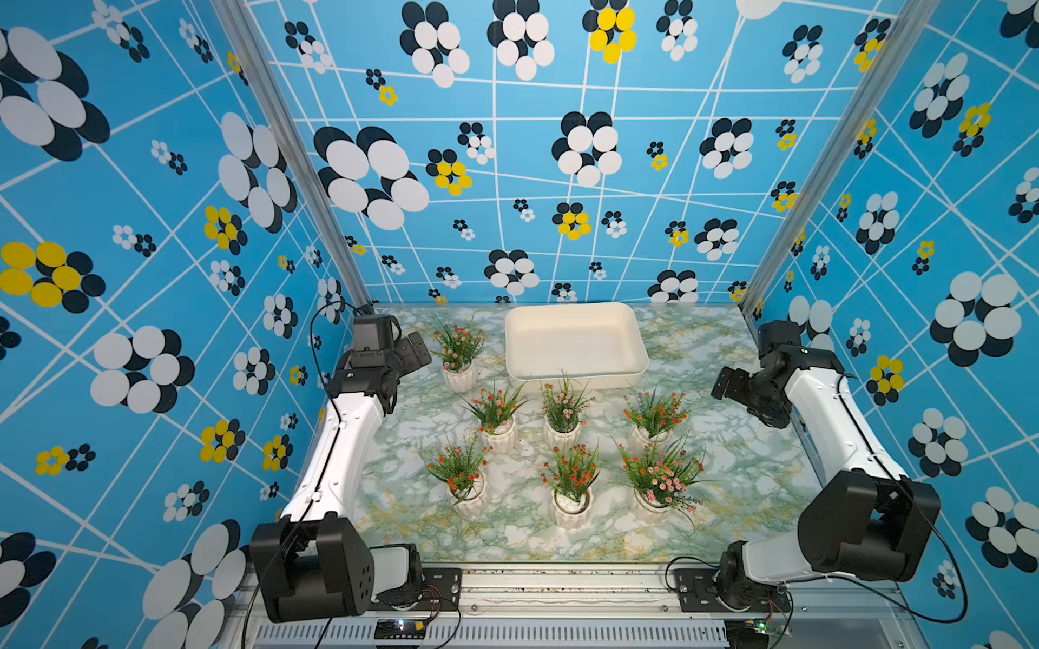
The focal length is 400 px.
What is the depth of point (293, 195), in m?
0.902
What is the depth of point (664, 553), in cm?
79.6
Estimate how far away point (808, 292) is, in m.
0.994
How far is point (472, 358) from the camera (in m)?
1.004
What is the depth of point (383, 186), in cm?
97.1
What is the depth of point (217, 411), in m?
0.695
